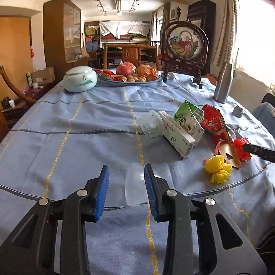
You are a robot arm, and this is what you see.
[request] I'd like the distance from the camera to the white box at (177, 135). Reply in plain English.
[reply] 22.7 cm or so.
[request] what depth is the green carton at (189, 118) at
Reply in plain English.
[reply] Depth: 22.2 cm.
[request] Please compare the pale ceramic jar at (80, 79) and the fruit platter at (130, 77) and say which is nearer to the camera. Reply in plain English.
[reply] The pale ceramic jar, it seems.
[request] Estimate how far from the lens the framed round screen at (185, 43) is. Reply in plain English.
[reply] Estimated at 51.5 cm.
